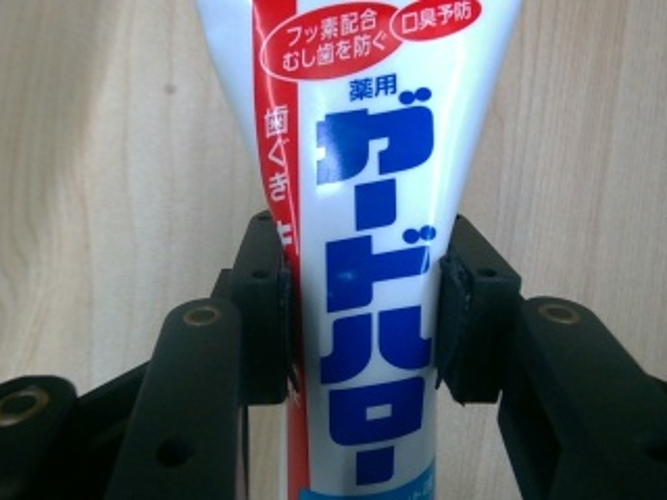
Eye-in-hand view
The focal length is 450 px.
How much distance separates the camera from the white toothpaste tube at (365, 259)? Reply in plain English. The distance from the camera to the white toothpaste tube at (365, 259) is 8.6 cm.
Estimate the distance from the camera to pixel (663, 301). Reply in plain English. The camera sees pixel (663, 301) at a depth of 14.6 cm.
Please tell me the depth of pixel (290, 257) as seen from the camera. Reply in plain English. Along the camera's viewing axis, pixel (290, 257) is 8.8 cm out.
Give me the range from the camera to pixel (534, 357). Reply in plain English. The picture puts pixel (534, 357) at a depth of 6.9 cm.
how far away is pixel (257, 359) from the camera in this shot
Reply in plain English. In camera coordinates, pixel (257, 359) has a depth of 8.2 cm.
